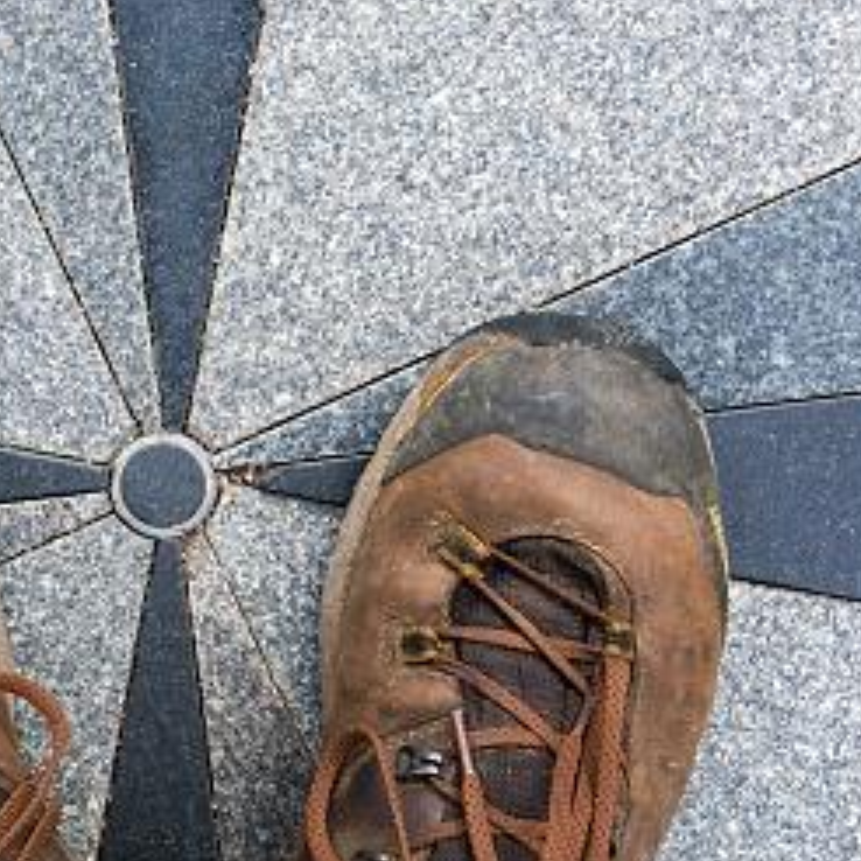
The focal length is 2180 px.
Query: What's the distance from my viewpoint to the boot toe cap at (565, 404)? Write numbers in words.
Result: six hundred thirty-nine millimetres
